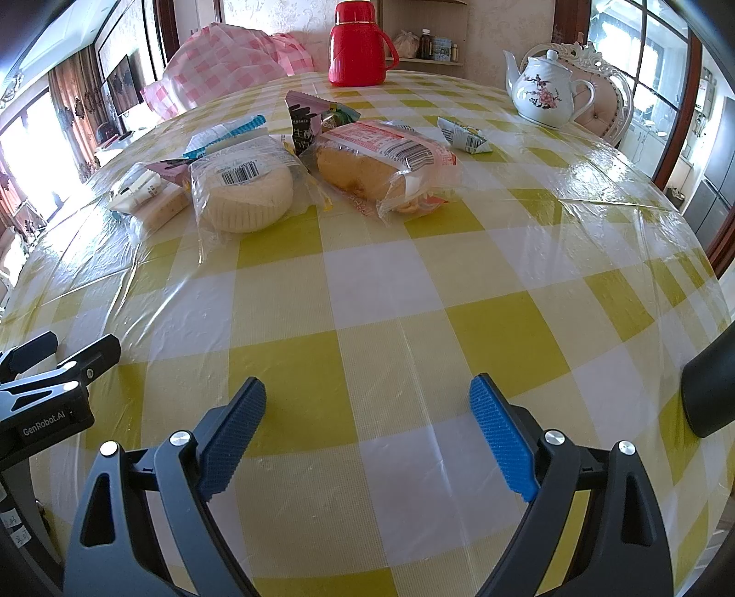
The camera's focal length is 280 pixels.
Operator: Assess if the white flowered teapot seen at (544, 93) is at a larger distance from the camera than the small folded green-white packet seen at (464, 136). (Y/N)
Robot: Y
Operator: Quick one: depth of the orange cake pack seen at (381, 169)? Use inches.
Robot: 6.4 in
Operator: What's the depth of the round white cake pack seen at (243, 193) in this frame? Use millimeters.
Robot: 155 mm
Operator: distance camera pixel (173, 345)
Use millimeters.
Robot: 132 mm
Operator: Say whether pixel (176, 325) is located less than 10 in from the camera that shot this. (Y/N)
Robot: Y
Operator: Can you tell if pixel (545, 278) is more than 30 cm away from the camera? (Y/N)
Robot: N
